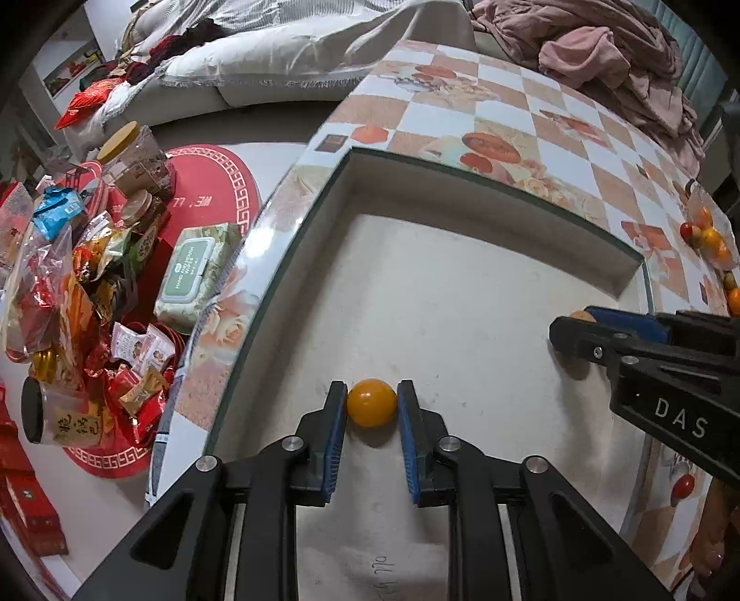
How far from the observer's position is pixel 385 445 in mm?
122

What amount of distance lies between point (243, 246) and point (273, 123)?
4.103 feet

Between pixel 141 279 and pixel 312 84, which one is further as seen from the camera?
pixel 312 84

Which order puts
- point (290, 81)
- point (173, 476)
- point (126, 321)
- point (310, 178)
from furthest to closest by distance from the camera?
1. point (290, 81)
2. point (126, 321)
3. point (310, 178)
4. point (173, 476)

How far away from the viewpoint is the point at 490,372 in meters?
0.13

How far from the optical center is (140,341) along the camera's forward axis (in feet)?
0.96

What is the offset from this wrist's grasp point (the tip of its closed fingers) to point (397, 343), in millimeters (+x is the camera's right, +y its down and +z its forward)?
(13, -21, 9)

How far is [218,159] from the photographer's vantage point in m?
0.48

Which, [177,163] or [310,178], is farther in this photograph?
[177,163]

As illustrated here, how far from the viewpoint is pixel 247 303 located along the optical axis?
0.501ft

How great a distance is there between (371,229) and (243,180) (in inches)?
16.61

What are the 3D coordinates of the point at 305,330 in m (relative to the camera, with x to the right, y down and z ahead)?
(-0.034, 0.008, 0.143)

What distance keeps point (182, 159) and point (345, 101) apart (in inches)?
20.85

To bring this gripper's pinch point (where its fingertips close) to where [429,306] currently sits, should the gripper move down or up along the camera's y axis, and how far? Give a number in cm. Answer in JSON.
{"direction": "up", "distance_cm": 3.9}

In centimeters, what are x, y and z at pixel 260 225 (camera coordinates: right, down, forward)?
(-7.4, -6.0, 17.2)

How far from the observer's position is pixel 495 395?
5.08 inches

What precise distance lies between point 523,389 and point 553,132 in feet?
0.91

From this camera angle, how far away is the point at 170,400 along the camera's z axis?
13.8 cm

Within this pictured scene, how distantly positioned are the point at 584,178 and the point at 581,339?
0.19 meters

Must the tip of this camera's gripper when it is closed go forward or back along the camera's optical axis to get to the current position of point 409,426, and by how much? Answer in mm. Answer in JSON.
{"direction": "back", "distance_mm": 45}

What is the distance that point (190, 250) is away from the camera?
0.33 meters

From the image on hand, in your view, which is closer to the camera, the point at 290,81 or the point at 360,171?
the point at 360,171

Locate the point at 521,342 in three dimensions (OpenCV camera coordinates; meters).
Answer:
(0.080, 0.014, 0.139)

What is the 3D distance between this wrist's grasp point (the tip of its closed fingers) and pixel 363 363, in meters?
0.01

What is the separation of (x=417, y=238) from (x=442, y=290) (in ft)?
0.12

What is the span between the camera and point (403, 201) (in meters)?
0.17

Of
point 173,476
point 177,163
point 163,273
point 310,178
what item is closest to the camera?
point 173,476
